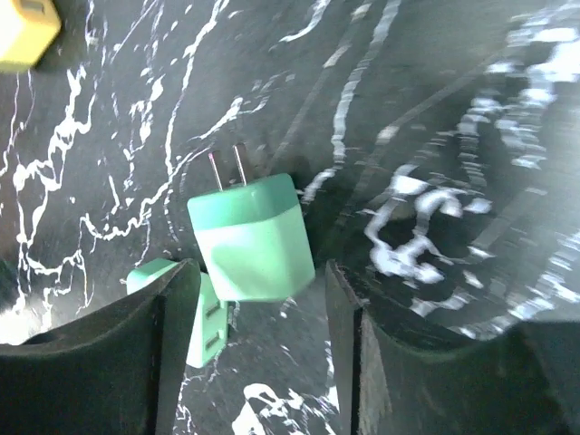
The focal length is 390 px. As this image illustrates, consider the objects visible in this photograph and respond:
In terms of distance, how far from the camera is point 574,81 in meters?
0.11

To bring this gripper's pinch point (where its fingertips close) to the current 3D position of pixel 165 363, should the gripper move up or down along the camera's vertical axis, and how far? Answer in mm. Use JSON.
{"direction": "down", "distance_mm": 20}

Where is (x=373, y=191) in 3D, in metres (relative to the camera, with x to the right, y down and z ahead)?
(0.032, -0.010, 0.149)

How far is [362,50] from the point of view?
0.455ft

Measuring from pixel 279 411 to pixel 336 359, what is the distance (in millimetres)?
98

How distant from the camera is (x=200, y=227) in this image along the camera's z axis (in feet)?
0.51

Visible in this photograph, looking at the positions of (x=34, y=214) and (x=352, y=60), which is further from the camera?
(x=34, y=214)

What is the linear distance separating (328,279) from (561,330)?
10.5cm

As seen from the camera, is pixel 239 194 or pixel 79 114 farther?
pixel 79 114

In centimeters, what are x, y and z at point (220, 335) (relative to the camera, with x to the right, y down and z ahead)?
(-3.5, 6.0, 19.8)

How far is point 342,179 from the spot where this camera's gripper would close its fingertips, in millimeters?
47

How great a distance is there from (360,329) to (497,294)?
0.07 m

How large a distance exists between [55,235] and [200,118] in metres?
0.15

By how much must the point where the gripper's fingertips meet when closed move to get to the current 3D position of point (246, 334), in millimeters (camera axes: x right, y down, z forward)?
(-11, 40, 49)

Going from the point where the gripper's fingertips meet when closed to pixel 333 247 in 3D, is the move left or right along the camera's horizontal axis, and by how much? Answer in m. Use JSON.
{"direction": "right", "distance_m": 0.029}

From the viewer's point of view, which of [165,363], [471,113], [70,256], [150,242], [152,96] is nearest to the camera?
[165,363]

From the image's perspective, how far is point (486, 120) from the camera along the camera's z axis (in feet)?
0.41

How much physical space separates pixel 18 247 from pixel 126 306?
254 millimetres

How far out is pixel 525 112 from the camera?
0.397ft

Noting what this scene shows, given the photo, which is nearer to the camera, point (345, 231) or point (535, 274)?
point (535, 274)

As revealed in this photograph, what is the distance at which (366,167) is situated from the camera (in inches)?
5.84

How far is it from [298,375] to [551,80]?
15.6 centimetres

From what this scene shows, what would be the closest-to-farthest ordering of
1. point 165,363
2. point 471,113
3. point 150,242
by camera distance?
point 165,363 < point 471,113 < point 150,242

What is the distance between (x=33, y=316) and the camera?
303 millimetres

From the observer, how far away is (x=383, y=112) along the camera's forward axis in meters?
0.14

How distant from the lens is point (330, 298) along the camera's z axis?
0.14 metres

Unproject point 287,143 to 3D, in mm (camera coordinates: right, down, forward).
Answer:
(-1, -30, 161)
